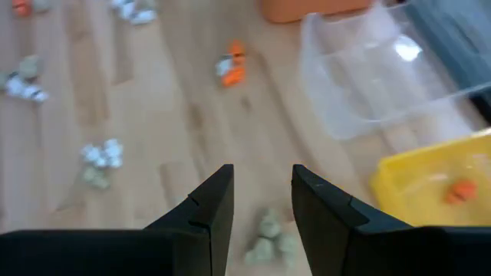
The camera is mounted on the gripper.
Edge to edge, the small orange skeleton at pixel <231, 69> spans 33 millimetres.
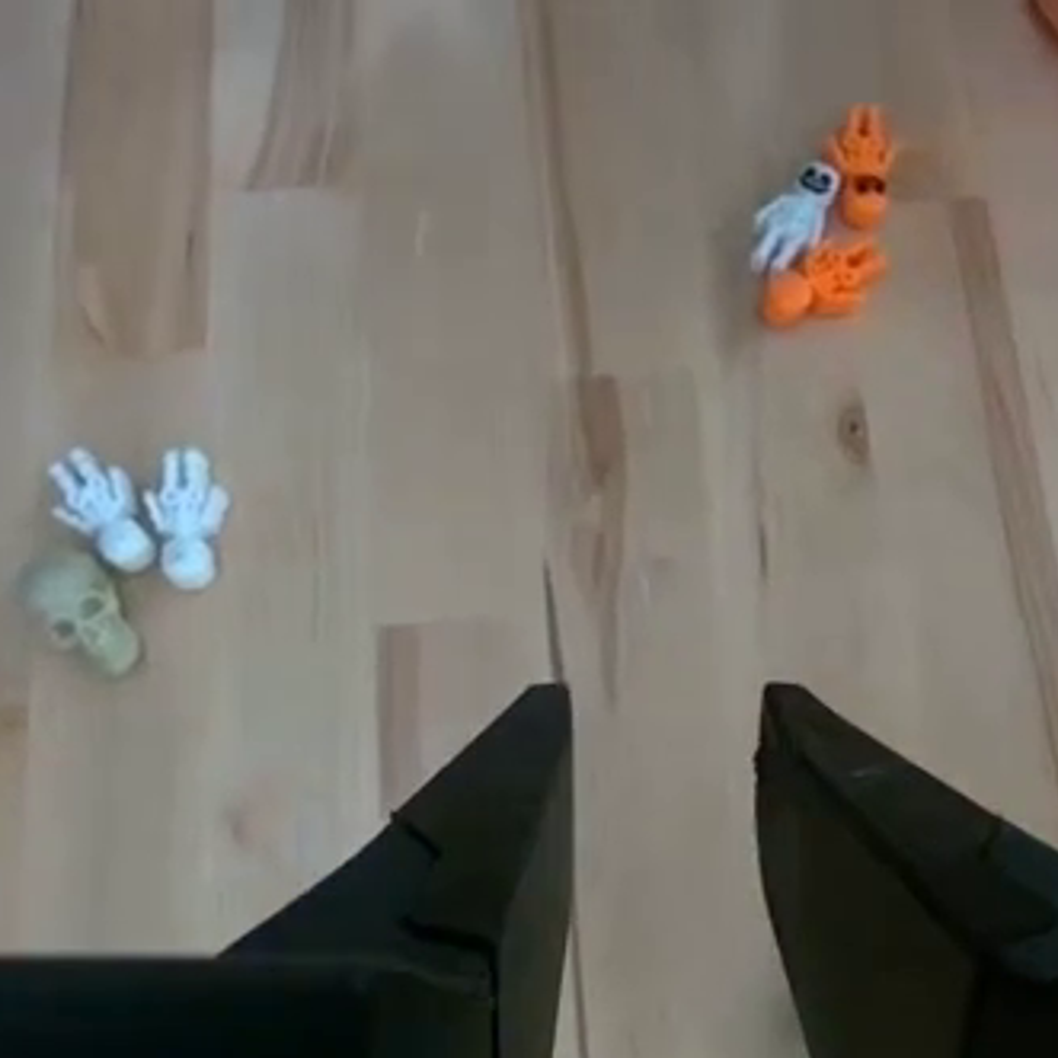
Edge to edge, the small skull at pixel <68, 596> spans 18 millimetres.
